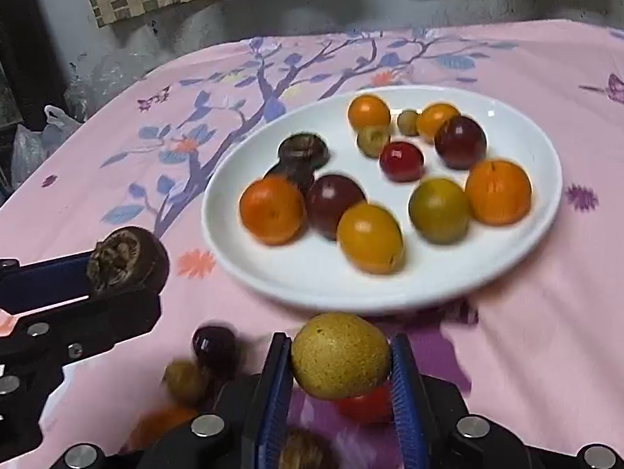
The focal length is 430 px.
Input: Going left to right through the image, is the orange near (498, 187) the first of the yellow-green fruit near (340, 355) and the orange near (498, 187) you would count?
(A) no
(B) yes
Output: (A) no
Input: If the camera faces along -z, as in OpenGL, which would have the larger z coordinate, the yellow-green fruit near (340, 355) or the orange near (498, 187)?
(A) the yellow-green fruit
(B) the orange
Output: (A) the yellow-green fruit
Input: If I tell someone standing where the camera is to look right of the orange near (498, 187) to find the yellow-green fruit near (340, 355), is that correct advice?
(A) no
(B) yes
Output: (A) no
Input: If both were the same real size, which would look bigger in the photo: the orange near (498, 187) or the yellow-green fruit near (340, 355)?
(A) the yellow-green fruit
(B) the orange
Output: (A) the yellow-green fruit
